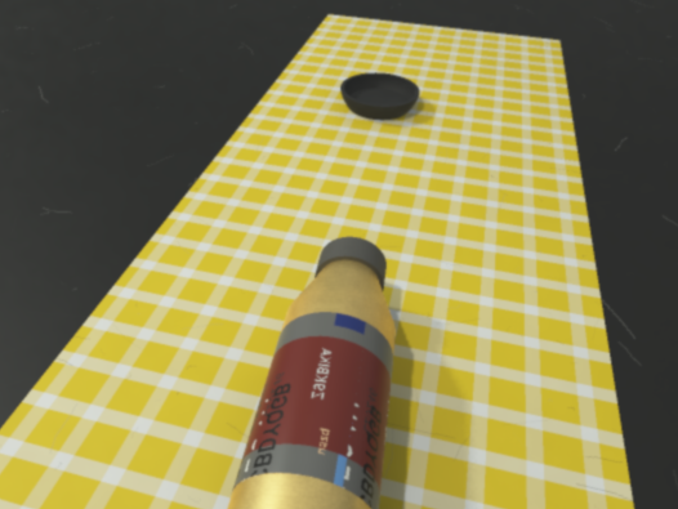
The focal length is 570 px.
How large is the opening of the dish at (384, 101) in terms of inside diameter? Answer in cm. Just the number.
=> 5.2
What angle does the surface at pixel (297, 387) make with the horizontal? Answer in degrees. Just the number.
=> 21
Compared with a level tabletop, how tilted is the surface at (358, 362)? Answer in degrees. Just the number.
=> 28
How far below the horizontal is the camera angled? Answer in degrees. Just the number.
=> 41
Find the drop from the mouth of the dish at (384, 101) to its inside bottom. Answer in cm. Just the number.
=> 1.0
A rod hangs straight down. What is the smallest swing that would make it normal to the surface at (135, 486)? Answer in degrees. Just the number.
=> 0
